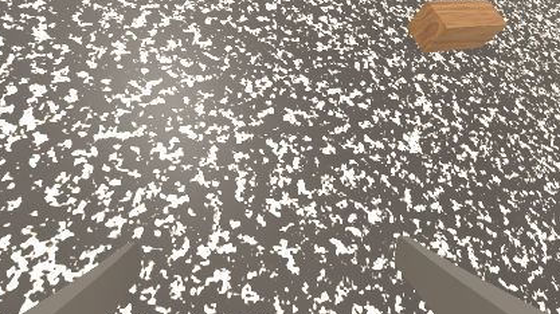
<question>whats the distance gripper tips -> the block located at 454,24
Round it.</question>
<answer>21 cm</answer>
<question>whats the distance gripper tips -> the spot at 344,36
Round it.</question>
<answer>17 cm</answer>
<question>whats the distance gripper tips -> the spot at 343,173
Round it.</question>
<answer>7 cm</answer>
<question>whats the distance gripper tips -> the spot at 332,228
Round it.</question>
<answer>4 cm</answer>
